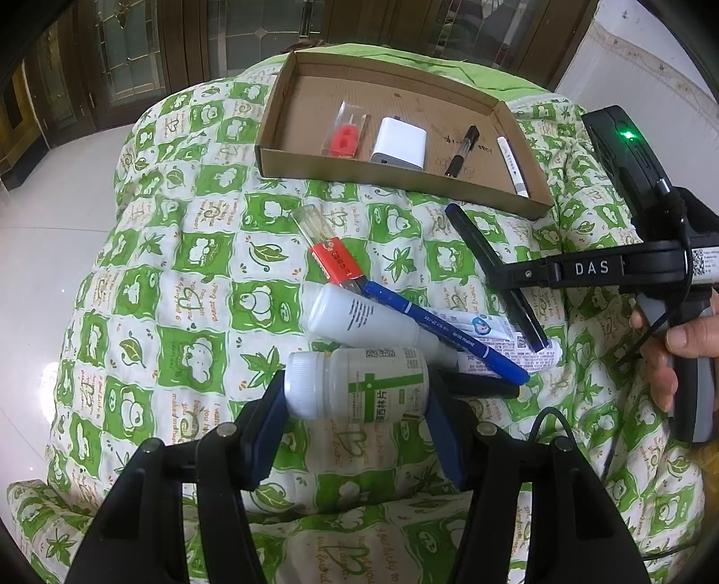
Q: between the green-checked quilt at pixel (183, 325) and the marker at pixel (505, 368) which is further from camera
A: Probably the marker.
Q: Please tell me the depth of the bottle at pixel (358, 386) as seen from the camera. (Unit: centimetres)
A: Around 10.0 cm.
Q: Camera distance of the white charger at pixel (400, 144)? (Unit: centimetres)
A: The depth is 21.2 cm.
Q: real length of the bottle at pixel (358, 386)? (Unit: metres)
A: It comes to about 0.056 m.
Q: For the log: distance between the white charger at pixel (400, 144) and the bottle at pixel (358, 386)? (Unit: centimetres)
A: approx 20.6 cm
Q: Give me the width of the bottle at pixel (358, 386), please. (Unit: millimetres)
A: Maybe 30 mm.
